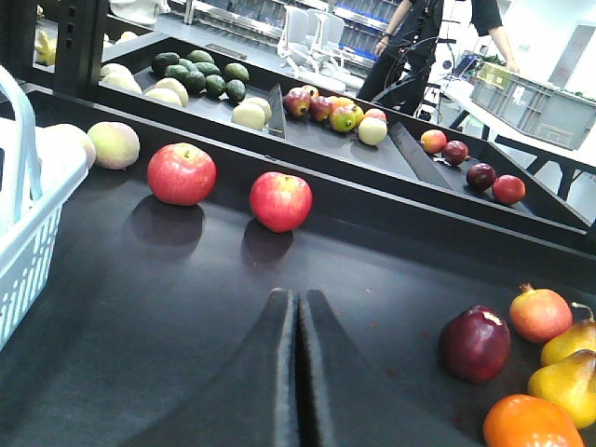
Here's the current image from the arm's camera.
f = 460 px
> the basket located at (38, 183) less than 200 mm from the end effector fingertips
a) No
b) Yes
a) No
> How far is the handle displaced sideways from the gripper fingers?
a) 168 mm to the right
b) 168 mm to the left
b) 168 mm to the left
> In the approach direction, what's the distance between the fingertips and the handle?
a) 300 mm
b) 66 mm
c) 110 mm
d) 181 mm
d) 181 mm
